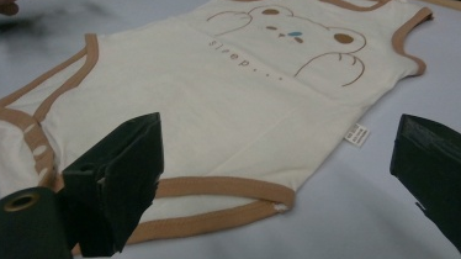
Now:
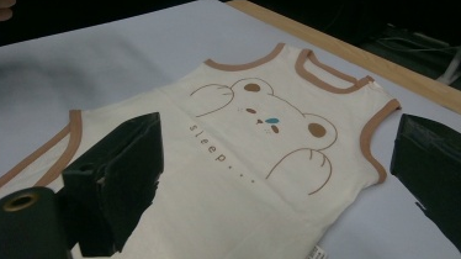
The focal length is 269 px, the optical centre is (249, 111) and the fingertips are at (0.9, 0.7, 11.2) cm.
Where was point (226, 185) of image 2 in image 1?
[252, 83]
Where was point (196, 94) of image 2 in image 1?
[213, 19]
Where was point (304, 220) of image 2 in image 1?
[341, 104]
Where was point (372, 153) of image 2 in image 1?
[407, 51]
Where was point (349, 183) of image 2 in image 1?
[385, 74]
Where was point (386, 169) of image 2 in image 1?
[425, 62]
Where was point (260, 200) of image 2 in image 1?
[291, 92]
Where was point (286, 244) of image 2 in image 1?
[324, 123]
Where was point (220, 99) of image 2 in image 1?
[238, 21]
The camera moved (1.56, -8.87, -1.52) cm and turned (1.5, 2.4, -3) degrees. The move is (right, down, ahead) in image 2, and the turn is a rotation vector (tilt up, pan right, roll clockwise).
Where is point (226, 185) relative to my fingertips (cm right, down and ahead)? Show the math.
Same point in image 1: (252, 83)
Lens distortion: small
Without the rotation = (252, 83) rotated by (-1.5, -2.4, 3) degrees = (242, 90)
Disparity in y = 90 − 185 = -95 px
Pixels from centre = 90 − 111 = -21 px
Depth = (focal length × move down − pixels from centre × move ahead) ÷ disparity = (269 × (-8.87) − (-21) × (-1.52)) ÷ (-95) = (-2386.03 − 31.92) ÷ (-95) = -2417.95 ÷ (-95) = 25.5 cm
Right of the camera = (x − centre x) × depth ÷ focal length = (226 − 249) × 25.5 ÷ 269 = -2.2 cm
Down from the camera = (y − centre y) × depth ÷ focal length = (185 − 111) × 25.5 ÷ 269 = 7.0 cm
From the fingertips = (right, down, depth) − fingertips = (-2.2, 7.0, 25.5) − (0.9, 0.7, 11.2) = (-3.1, 6.3, 14.3) cm
Would the fingertips close on that exact spot? no
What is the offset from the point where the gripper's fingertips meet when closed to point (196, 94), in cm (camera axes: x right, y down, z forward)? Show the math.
Same point in image 1: (213, 19)
Lens distortion: small
Without the rotation = (213, 19) rotated by (-1.5, -2.4, 3) degrees = (207, 24)
Disparity in y = 24 − 94 = -70 px
Pixels from centre = 24 − 111 = -87 px
Depth = (focal length × move down − pixels from centre × move ahead) ÷ disparity = (269 × (-8.87) − (-87) × (-1.52)) ÷ (-70) = (-2386.03 − 132.24) ÷ (-70) = -2518.27 ÷ (-70) = 36.0 cm
Right of the camera = (x − centre x) × depth ÷ focal length = (196 − 249) × 36.0 ÷ 269 = -7.1 cm
Down from the camera = (y − centre y) × depth ÷ focal length = (94 − 111) × 36.0 ÷ 269 = -2.3 cm
From the fingertips = (right, down, depth) − fingertips = (-7.1, -2.3, 36.0) − (0.9, 0.7, 11.2) = (-8.0, -3.0, 24.8) cm
Would the fingertips close on that exact spot? no
